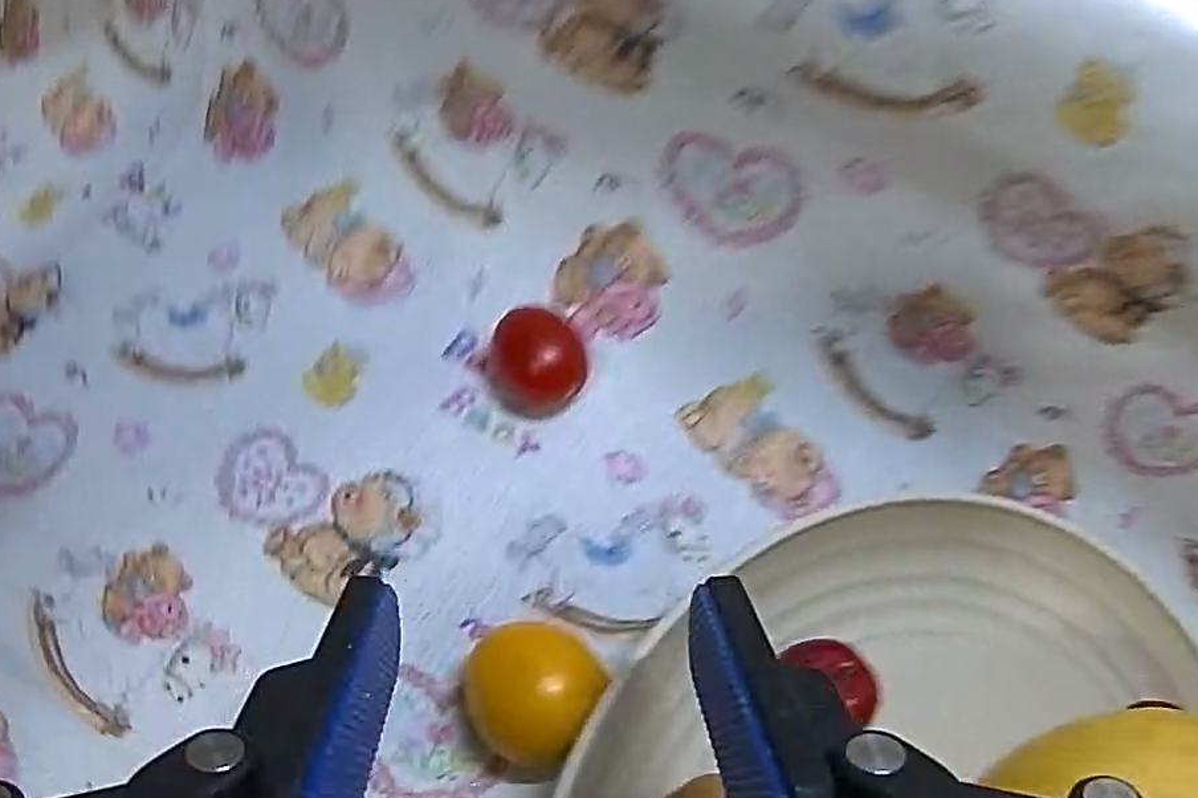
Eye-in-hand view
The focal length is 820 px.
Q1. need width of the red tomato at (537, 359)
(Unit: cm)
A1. 2.7cm

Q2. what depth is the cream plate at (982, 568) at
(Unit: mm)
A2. 181mm

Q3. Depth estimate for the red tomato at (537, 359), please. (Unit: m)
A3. 0.202m

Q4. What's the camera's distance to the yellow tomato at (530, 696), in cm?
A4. 14.6cm

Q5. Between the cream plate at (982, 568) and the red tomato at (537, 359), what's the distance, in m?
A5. 0.126m

